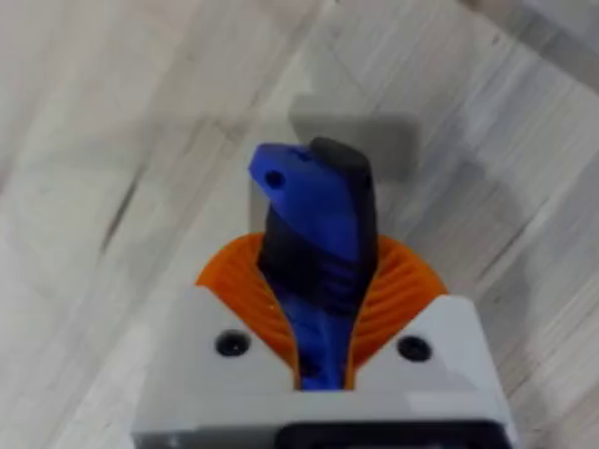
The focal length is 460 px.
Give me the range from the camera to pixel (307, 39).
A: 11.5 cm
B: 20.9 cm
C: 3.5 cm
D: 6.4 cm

B

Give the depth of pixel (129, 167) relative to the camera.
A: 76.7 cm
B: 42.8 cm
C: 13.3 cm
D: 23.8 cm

D

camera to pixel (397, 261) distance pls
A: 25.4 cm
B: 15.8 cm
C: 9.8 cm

B

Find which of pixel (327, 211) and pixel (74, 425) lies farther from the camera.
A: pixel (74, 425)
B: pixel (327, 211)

A

